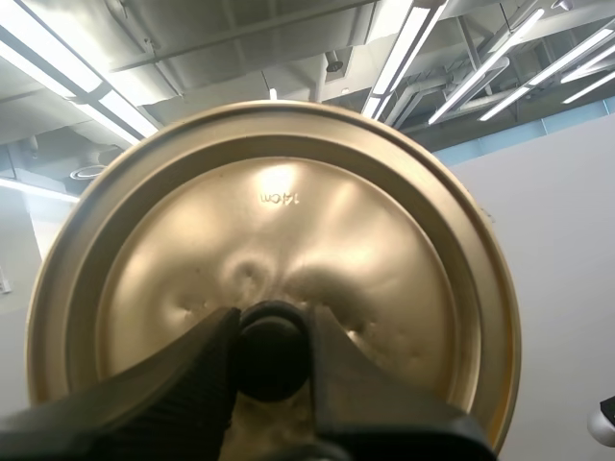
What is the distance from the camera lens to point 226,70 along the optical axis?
2.34 meters

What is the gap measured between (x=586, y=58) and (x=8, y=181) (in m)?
5.72

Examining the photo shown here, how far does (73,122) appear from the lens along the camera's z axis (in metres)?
2.49

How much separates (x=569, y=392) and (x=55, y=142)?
345.9 cm

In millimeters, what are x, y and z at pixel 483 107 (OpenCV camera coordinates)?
(2008, -1455, 4404)

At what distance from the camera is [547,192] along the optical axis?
0.53 m

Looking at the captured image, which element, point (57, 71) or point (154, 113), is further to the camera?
point (154, 113)

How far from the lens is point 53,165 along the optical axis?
3.16 metres

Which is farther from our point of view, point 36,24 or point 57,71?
point 57,71

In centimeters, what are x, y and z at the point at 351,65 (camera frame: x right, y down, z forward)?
(32.1, -143.4, 325.7)

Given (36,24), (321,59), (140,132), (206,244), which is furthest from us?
(321,59)

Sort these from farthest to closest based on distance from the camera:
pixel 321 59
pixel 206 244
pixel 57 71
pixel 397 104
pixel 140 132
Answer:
pixel 397 104 → pixel 321 59 → pixel 140 132 → pixel 57 71 → pixel 206 244

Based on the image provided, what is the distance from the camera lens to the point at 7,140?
245.1cm

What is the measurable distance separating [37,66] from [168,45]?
0.60 meters

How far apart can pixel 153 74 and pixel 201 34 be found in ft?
1.41

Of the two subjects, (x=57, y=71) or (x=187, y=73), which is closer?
(x=57, y=71)

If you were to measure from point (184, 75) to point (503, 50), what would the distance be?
2.68 meters

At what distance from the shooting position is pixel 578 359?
521 mm

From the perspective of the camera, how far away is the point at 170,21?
1790 mm

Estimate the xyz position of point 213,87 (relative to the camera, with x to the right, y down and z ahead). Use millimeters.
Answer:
(-819, -1154, 3028)

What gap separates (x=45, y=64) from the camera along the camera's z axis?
1660 mm

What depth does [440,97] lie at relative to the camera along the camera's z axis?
14.324 ft

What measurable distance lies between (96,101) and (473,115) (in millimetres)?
4150
